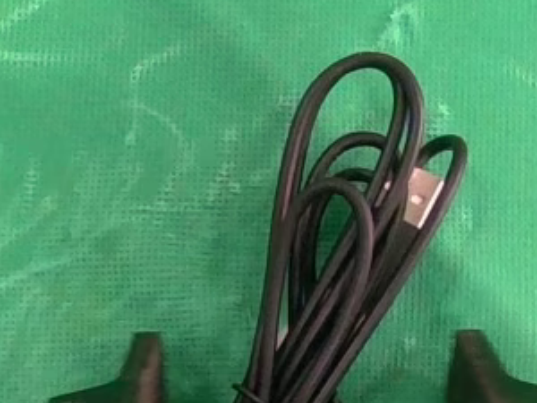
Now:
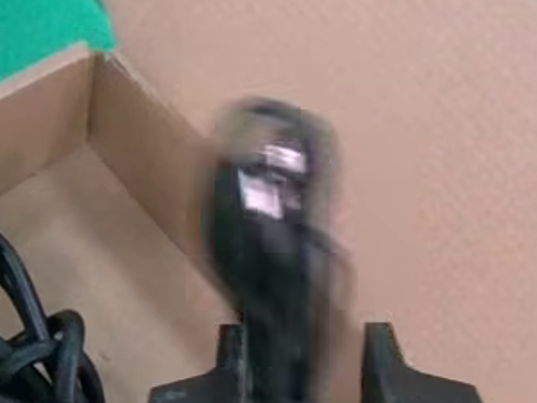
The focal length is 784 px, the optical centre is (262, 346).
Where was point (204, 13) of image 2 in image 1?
out of view
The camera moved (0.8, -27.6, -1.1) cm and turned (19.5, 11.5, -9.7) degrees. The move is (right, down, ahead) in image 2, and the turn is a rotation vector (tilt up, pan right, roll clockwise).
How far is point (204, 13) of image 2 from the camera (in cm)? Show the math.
Match in image 1: out of view, so can't triangulate
Depth by eye ≈ 24.8 cm
